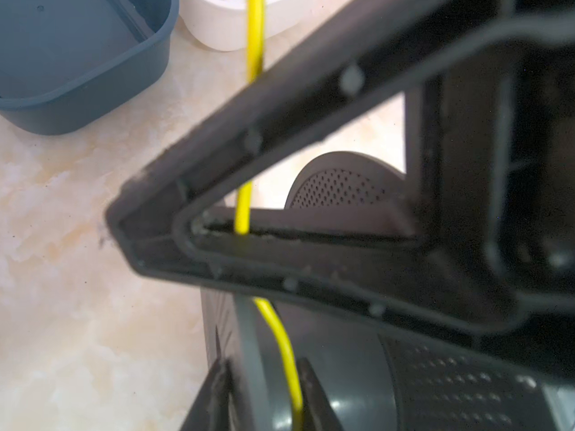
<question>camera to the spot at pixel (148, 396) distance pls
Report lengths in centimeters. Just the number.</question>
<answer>21.6</answer>
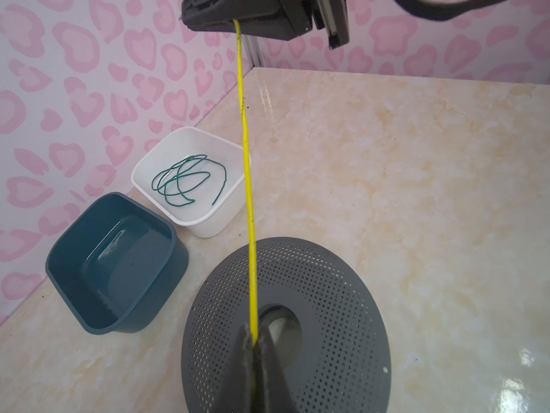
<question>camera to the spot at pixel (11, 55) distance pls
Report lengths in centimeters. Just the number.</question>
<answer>32.6</answer>
